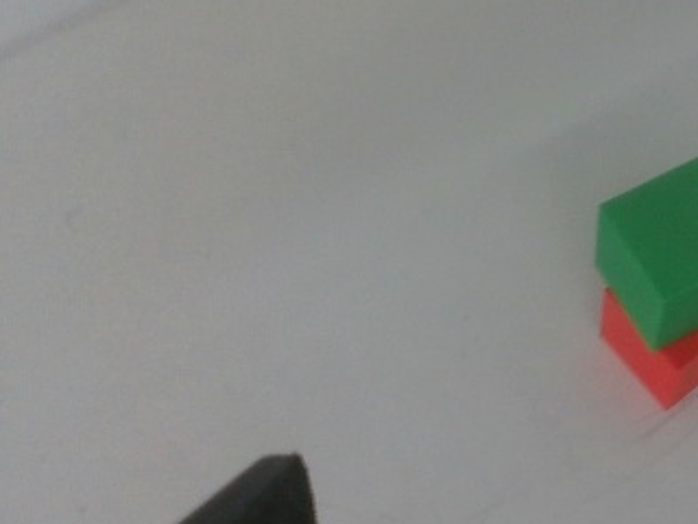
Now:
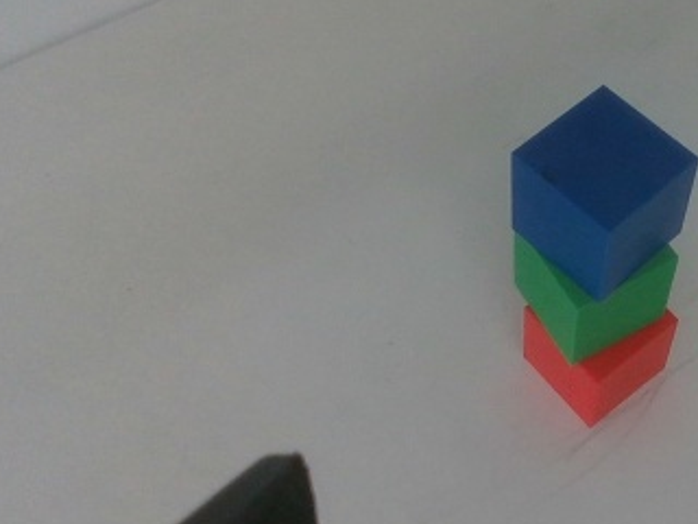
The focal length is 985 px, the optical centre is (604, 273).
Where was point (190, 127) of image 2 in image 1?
[265, 89]
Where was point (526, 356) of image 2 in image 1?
[602, 335]
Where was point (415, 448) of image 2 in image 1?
[490, 425]
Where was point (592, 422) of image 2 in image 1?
[668, 404]
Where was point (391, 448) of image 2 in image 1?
[466, 424]
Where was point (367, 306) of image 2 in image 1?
[442, 278]
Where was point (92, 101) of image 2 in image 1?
[168, 60]
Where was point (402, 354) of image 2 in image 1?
[477, 329]
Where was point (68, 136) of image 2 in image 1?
[145, 96]
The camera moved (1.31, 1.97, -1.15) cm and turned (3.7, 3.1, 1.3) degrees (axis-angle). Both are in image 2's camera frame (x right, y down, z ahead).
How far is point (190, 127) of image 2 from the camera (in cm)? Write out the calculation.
Match in image 1: (265, 89)
Lens distortion: small
Without the rotation = (265, 89) rotated by (-3.7, -3.1, -1.3) degrees = (204, 159)
Disparity in y = 159 - 127 = 32 px
Pixels from centre = 159 - 273 = -114 px
Depth = (focal length · move down - pixels from centre · move ahead) / disparity = (985 · 1.97 - (-114) · (-1.15)) / 32 = (1940.45 - 131.1) / 32 = 1809.35 / 32 = 56.5 cm
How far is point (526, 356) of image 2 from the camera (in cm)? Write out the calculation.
Match in image 1: (602, 335)
Lens distortion: small
Without the rotation = (602, 335) rotated by (-3.7, -3.1, -1.3) degrees = (551, 400)
Disparity in y = 400 - 356 = 44 px
Pixels from centre = 400 - 273 = 127 px
Depth = (focal length · move down - pixels from centre · move ahead) / disparity = (985 · 1.97 - 127 · (-1.15)) / 44 = (1940.45 - (-146.05)) / 44 = 2086.5 / 44 = 47.4 cm
